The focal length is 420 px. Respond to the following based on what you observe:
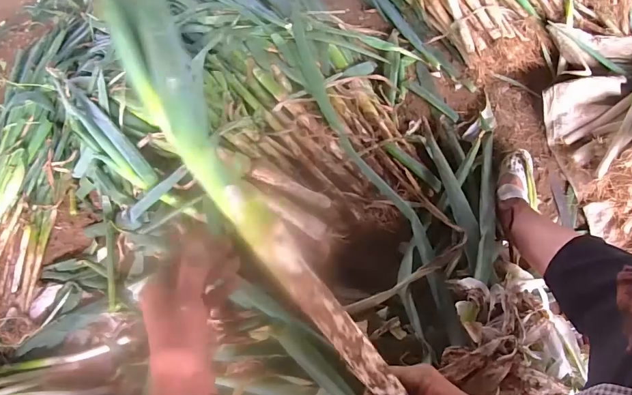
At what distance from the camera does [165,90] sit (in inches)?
14.19

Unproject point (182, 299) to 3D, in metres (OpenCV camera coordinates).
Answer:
(-0.103, 0.076, 0.305)

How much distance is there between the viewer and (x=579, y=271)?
0.531 metres

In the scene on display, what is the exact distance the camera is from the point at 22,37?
5.173 ft

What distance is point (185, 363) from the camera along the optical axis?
284 millimetres

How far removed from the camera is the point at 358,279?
2.423 ft

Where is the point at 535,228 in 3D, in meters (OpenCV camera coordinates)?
(0.404, 0.039, 0.698)

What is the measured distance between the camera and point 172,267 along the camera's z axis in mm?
323

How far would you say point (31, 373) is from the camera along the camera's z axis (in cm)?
79.3

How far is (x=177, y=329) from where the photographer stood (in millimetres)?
293

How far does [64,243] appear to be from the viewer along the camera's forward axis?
3.362 ft
